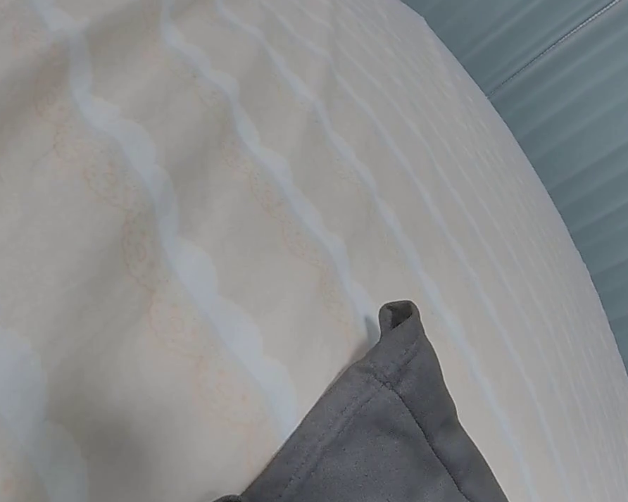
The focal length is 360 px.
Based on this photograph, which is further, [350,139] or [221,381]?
[350,139]

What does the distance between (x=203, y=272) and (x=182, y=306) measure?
17 mm

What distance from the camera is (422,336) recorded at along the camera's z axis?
172 mm

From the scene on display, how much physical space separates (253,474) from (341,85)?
0.31 m

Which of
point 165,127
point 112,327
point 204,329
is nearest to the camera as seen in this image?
point 112,327

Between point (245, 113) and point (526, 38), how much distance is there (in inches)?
57.35

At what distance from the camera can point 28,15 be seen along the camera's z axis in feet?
0.45

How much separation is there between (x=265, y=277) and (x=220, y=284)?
2.3 centimetres

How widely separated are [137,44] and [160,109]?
0.06m

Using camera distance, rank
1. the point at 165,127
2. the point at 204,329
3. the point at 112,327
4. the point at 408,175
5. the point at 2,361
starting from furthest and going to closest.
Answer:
the point at 408,175
the point at 165,127
the point at 204,329
the point at 112,327
the point at 2,361

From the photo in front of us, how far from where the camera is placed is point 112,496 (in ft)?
0.25

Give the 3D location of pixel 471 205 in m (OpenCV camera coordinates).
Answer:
(0.175, -0.054, 0.407)

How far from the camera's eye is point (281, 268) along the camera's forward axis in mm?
163

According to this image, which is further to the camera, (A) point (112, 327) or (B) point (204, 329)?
(B) point (204, 329)

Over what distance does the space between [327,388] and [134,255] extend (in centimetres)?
9.5

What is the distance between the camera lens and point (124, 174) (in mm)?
126

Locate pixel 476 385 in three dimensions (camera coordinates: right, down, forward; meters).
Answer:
(0.118, 0.089, 0.240)

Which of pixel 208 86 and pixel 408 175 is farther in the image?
pixel 408 175

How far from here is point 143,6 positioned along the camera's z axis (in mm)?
183

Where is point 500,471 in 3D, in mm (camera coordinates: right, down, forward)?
(139, 146, 219)

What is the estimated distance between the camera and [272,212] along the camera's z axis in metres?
0.18

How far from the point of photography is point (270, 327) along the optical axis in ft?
0.47

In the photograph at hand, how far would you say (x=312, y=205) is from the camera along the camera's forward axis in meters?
0.20
